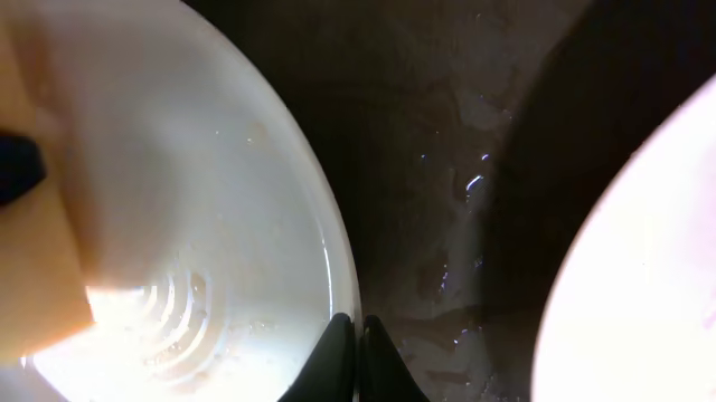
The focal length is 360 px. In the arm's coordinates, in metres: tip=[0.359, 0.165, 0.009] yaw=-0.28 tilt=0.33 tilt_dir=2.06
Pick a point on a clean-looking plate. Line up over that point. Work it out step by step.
Clean-looking plate: at (205, 216)
Where the gripper would land: (367, 303)
Error right in the picture ≈ -0.054 m
Error up in the picture ≈ 0.025 m
Picture right, in the arm's axes = (cos(yaw), sin(yaw)) = (cos(-0.28), sin(-0.28)) = (0.961, -0.276)
Picture up, in the arm's axes = (-sin(yaw), cos(yaw)) = (0.276, 0.961)
Move = error right × picture right + error up × picture up = -0.054 × (0.961, -0.276) + 0.025 × (0.276, 0.961) = (-0.045, 0.039) m
Goal = tip + move = (0.359, 0.165) + (-0.045, 0.039) = (0.314, 0.204) m
Length of the move = √((-0.045)² + 0.039²) = 0.060 m
Lined up to begin with (within 0.02 m)? 0.060 ≥ 0.02, so no
